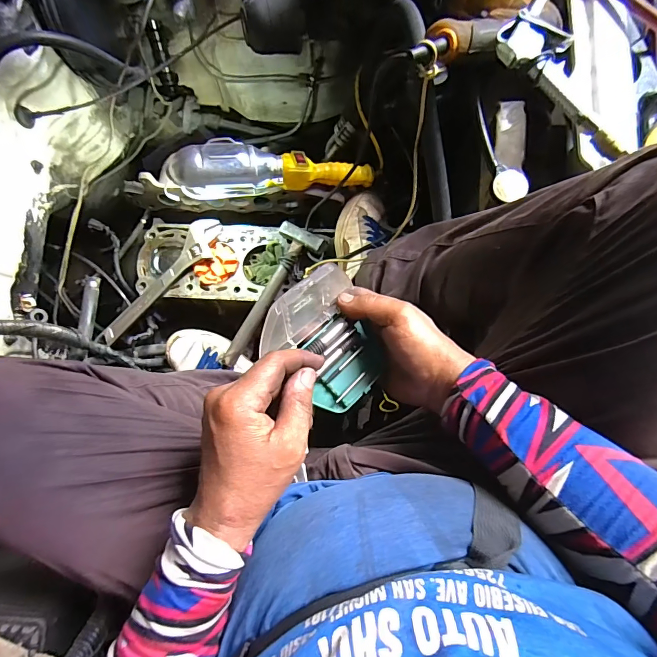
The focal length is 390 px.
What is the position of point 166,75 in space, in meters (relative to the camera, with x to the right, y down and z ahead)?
(-0.313, -0.489, 0.759)

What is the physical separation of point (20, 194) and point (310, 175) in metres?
0.450

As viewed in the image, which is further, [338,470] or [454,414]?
[338,470]

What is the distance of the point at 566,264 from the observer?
0.293 metres

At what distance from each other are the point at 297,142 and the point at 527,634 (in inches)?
35.04

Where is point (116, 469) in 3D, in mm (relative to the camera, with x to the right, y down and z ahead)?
(-167, 110, 308)

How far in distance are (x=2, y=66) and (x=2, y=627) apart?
63.2 centimetres

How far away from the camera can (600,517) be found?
0.798 ft

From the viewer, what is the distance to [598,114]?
45.5 cm

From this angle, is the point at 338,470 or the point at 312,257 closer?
the point at 338,470

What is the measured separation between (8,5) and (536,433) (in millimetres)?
768

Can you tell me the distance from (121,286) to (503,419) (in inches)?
26.88

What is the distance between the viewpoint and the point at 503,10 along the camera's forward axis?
46.7 cm

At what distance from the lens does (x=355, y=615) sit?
0.196 m

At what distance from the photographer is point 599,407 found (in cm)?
28.3

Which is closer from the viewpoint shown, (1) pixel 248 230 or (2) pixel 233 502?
(2) pixel 233 502

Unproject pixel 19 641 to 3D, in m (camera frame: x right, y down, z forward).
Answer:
(-0.248, 0.251, 0.315)

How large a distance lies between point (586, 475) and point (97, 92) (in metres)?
0.876

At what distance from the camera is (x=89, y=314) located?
0.672m

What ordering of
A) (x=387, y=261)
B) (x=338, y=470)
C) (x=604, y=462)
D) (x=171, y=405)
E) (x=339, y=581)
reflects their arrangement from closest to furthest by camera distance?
(x=339, y=581) < (x=604, y=462) < (x=338, y=470) < (x=171, y=405) < (x=387, y=261)

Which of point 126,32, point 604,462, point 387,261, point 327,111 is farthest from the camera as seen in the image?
point 327,111

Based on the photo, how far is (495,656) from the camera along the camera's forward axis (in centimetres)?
17.6

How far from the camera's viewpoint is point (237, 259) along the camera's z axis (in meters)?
0.685
